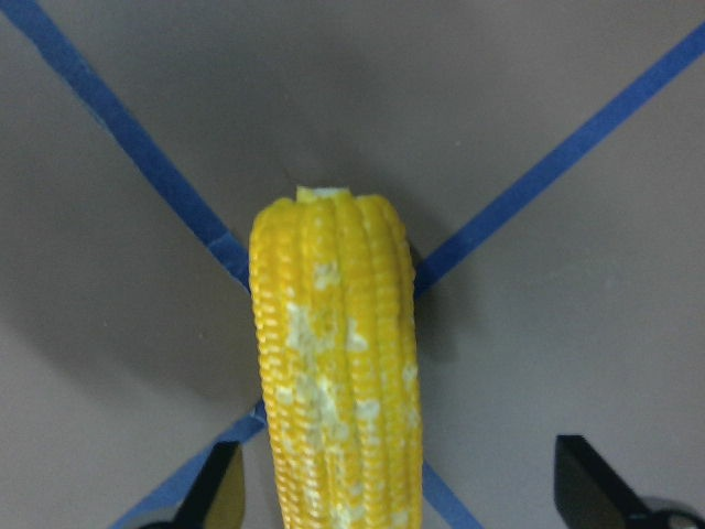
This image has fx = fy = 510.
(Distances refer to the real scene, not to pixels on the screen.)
From the spot at (366, 393), how far is the spot at (432, 411)? Round it. Reply in plain English.
approx 7 centimeters
Quick one: depth of the spot at (241, 391)? Round it. Reply in plain English.
19 centimeters or so.
how far apart the spot at (478, 344) and the spot at (500, 449)
Round it. Reply in plain English.
About 5 centimeters, straight-line.
camera to the spot at (478, 344) distance pls
Round it. Reply in plain English.
20 centimeters.
How far does the spot at (102, 77) lie from the point of view of this shot? Round it. Reply in plain English.
Looks like 17 centimeters.
Please compare the spot at (432, 411) and the spot at (195, 64) and say which is nearer to the camera. Reply in plain English.
Closer: the spot at (195, 64)
What is the distance between the camera and the spot at (500, 449)? Round it. Reply in plain English.
Estimated at 21 centimeters.
Measure how far the spot at (195, 64) and the spot at (102, 77) are from each other. Round it. Reply in plain English.
Roughly 3 centimeters in a straight line.
